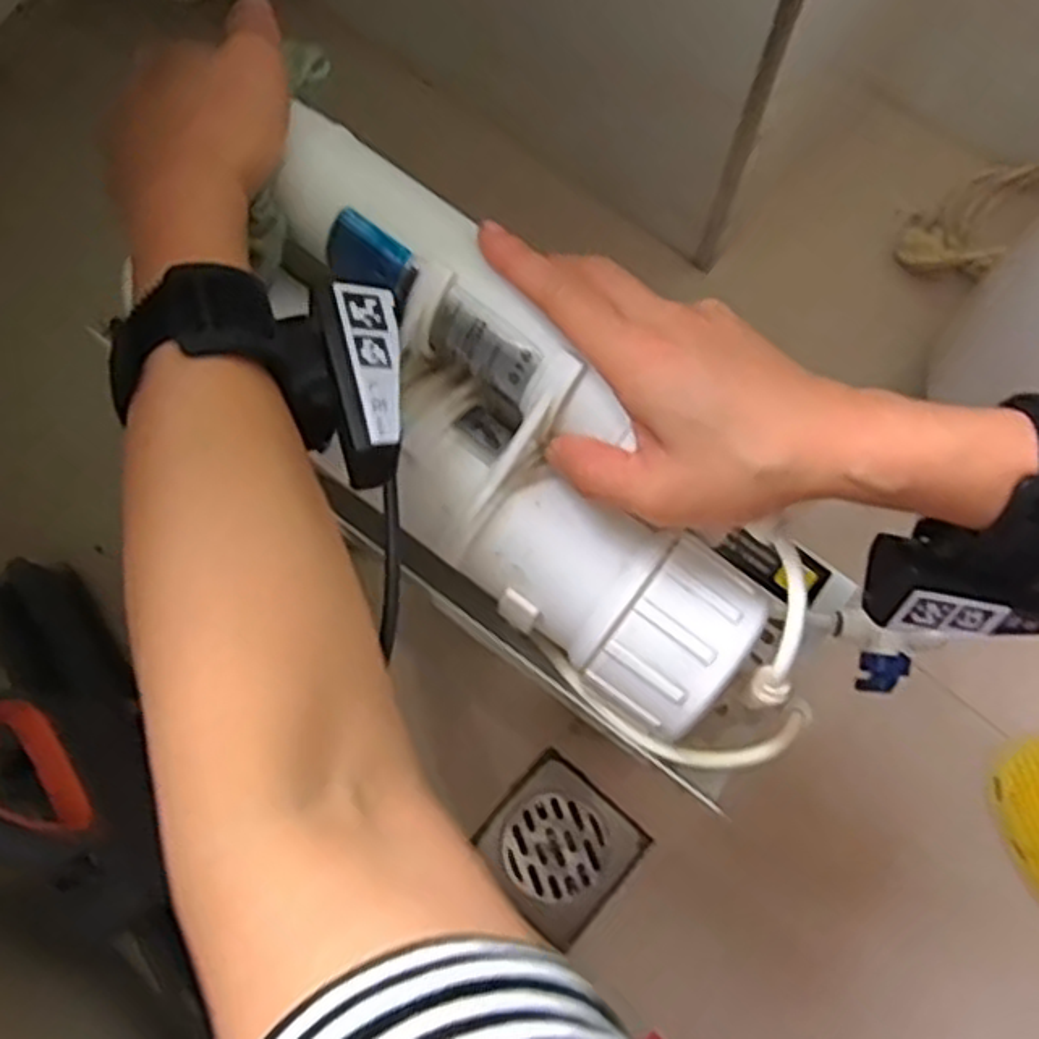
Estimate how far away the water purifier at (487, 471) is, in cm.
37.9
